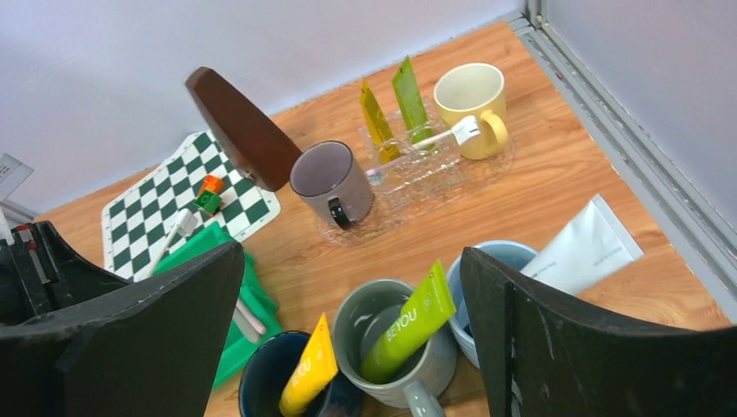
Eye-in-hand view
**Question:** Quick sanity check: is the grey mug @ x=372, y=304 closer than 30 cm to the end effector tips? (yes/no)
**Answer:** yes

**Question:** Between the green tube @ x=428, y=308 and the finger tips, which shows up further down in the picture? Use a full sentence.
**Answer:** The green tube @ x=428, y=308 is further down in the picture.

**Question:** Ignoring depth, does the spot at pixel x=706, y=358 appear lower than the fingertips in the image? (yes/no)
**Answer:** Yes.

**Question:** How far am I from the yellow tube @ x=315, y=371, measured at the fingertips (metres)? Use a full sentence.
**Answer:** The distance from the fingertips to the yellow tube @ x=315, y=371 is 0.177 m.

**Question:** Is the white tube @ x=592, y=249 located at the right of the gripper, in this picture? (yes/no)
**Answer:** yes

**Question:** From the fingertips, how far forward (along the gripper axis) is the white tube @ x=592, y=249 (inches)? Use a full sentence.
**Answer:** Depth-wise, along the approach, the white tube @ x=592, y=249 lies in front of the fingers by 2.0 in.

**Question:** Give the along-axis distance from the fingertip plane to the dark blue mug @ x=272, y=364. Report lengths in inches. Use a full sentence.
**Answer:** The remaining forward travel before the fingers are even with the dark blue mug @ x=272, y=364 is 1.1 in.

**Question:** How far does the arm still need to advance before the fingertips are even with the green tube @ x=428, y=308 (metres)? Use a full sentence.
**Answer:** The along-axis distance from the fingertips to the green tube @ x=428, y=308 works out to 0.037 m.

